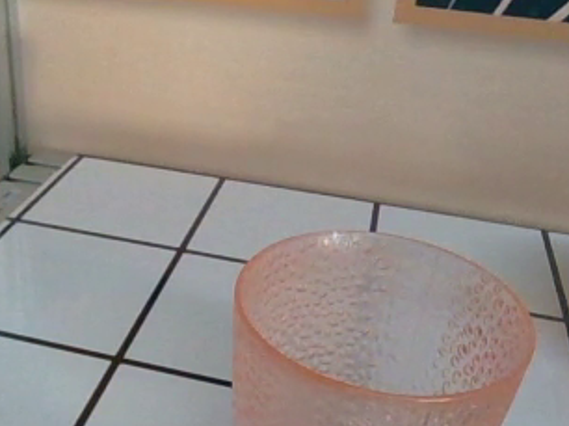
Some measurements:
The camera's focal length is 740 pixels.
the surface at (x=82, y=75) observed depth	51.1 cm.
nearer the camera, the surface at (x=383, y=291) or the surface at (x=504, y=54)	The surface at (x=383, y=291).
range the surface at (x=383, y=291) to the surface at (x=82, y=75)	35.2 cm.
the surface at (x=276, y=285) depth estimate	21.6 cm.
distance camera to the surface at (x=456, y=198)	50.4 cm.
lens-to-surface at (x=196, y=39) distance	49.1 cm.
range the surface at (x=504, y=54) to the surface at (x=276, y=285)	30.6 cm.
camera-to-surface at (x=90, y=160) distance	49.2 cm.
